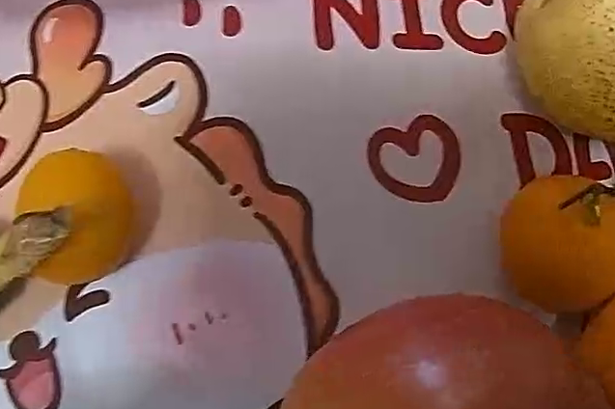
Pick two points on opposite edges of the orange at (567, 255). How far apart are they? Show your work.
Real span ≈ 3.6 cm
Endpoints: (567, 176), (567, 312)
Span in pixels = 312 - 176 = 136 px
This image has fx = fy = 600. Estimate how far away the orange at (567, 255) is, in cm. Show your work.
Distance = focal length · real span / span in pixels = 600 · 3.6 / 136 = 15.9 cm
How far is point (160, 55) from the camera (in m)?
0.174
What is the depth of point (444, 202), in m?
0.175
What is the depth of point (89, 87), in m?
0.167
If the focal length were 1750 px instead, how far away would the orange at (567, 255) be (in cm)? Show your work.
Distance = focal length · real span / span in pixels = 1750 · 3.6 / 136 = 46.3 cm
